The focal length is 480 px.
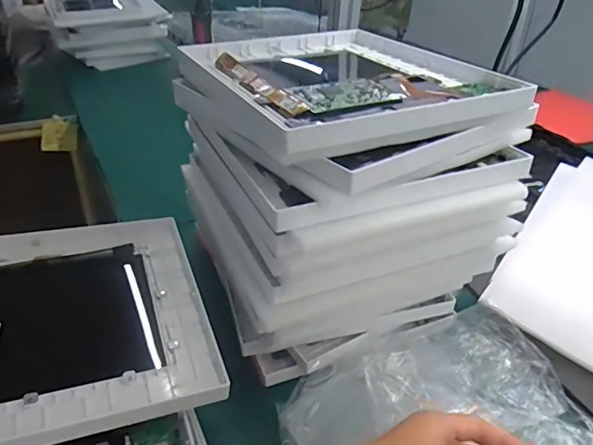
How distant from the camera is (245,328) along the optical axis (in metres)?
0.51

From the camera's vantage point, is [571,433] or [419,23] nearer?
[571,433]

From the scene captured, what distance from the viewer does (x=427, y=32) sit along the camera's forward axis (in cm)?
139.4

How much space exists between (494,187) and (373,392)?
0.24 metres

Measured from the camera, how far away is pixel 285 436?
0.48m

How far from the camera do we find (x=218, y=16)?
1.42 m

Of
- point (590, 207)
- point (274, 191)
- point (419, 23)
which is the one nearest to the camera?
point (274, 191)

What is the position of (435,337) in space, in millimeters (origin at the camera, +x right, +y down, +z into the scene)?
(159, 131, 553)

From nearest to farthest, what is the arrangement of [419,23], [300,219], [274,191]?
[300,219] → [274,191] → [419,23]

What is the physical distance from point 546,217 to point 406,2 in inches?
34.06

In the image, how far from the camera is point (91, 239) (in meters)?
0.55

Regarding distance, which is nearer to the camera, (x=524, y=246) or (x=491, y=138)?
(x=491, y=138)

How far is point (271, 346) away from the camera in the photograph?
0.49m

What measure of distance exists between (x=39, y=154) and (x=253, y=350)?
3.860 ft

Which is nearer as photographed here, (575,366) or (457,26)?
(575,366)

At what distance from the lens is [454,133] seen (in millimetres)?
413

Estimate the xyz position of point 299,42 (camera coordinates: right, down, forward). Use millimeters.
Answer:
(4, -233, 627)

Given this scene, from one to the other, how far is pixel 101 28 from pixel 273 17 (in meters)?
0.52

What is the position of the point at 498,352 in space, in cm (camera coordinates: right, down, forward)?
(21.9, 14.1, 52.4)

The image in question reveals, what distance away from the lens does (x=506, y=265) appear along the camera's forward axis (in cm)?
61.9

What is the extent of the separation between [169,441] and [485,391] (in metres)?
0.31

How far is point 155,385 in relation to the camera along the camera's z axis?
412mm

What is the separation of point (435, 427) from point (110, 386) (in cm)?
26.1
